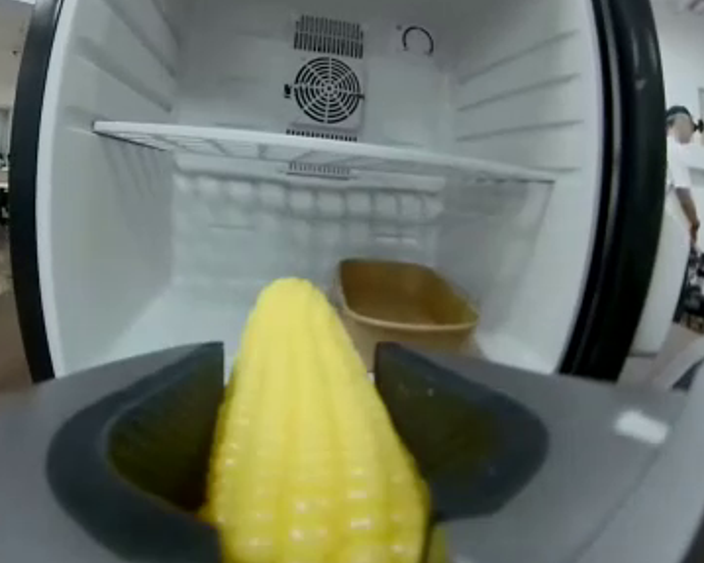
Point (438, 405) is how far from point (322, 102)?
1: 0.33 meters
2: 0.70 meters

1

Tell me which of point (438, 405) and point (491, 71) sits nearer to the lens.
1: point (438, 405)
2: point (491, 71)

1

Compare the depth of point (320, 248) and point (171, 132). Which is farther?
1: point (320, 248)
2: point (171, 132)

1

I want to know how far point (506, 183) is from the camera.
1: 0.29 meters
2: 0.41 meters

1

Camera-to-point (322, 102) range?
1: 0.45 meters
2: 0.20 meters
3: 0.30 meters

3

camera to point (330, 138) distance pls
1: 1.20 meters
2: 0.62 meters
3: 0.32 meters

3

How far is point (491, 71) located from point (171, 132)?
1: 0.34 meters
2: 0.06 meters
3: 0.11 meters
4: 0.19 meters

1

